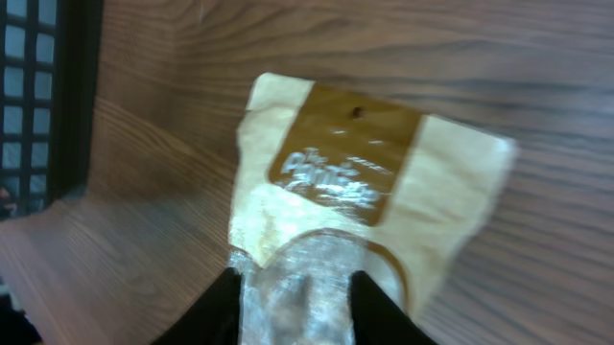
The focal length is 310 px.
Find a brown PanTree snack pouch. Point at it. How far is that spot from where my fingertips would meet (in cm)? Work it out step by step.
Where the fingertips would meet: at (303, 285), depth ~ 9.5 cm
Brown PanTree snack pouch: at (363, 168), depth ~ 16.3 cm
Ahead = object depth - fingertip depth = 16.3 - 9.5 = 6.8 cm
Right of the fingertips ~ 3.1 cm
Down from the fingertips ~ -3.6 cm
Total distance = sqrt(ahead**2 + right**2 + down**2) = sqrt(6.8**2 + 3.1**2 + (-3.6)**2) = 8.3 cm
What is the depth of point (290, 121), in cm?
18.2
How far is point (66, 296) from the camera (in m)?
0.435
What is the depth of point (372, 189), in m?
0.162
